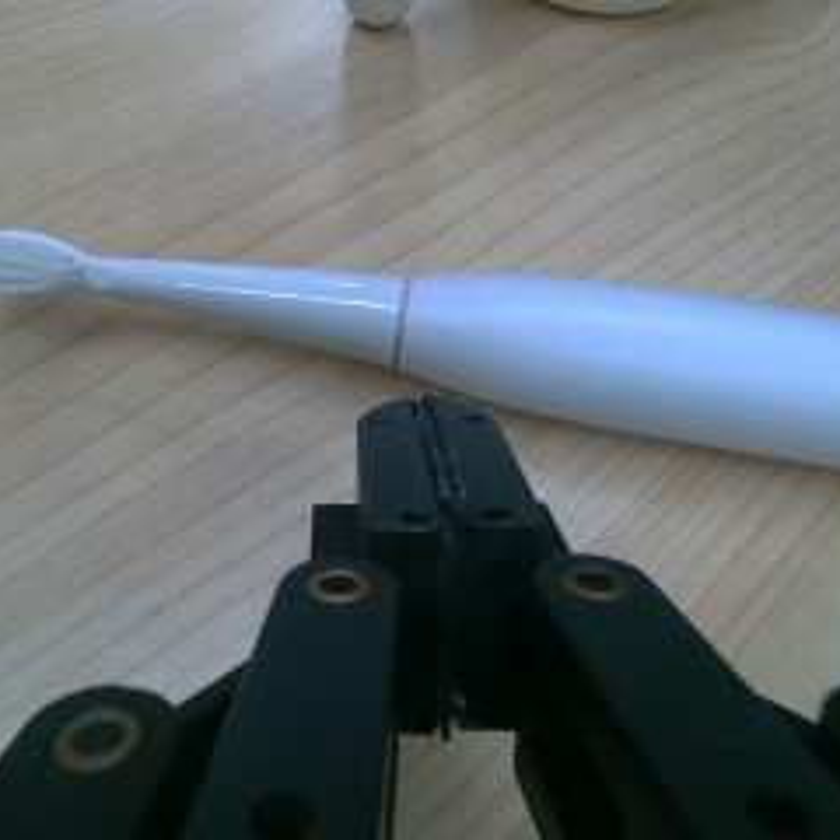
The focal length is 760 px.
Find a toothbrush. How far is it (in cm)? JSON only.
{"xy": [680, 358], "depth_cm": 11.9}
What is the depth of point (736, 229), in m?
0.156
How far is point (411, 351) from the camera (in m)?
0.127
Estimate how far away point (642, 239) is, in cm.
15.5
